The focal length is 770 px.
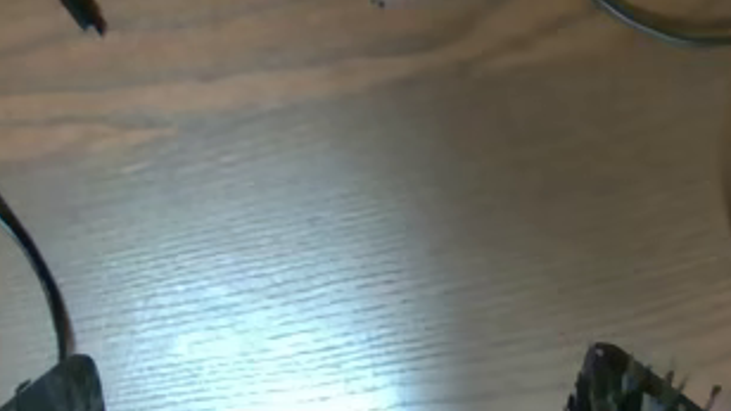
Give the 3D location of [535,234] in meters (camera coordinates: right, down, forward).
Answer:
(0.080, 0.013, 0.372)

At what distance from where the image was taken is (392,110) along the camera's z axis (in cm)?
35.3

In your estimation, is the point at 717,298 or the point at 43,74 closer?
the point at 43,74

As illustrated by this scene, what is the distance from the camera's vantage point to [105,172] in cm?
35.6

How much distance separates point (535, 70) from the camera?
35.1 centimetres

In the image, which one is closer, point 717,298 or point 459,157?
point 459,157

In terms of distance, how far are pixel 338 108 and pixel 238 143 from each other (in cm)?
4.9

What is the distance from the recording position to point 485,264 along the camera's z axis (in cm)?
37.5

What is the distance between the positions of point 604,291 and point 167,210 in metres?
0.213

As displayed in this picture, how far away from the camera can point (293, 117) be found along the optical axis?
13.88 inches

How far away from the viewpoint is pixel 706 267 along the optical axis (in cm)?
37.9

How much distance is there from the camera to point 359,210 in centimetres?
36.6

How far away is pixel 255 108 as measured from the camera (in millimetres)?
351

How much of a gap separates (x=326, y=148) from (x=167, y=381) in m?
0.143

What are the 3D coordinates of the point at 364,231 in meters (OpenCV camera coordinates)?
(-0.001, 0.012, 0.369)

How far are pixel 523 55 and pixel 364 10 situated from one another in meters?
0.075

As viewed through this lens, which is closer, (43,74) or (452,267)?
(43,74)

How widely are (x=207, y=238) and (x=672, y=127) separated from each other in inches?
8.77

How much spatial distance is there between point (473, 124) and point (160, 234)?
0.156 metres

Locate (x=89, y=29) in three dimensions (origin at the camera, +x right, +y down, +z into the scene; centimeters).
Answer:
(-12.5, -8.0, 33.8)

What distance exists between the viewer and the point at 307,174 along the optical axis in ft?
1.182
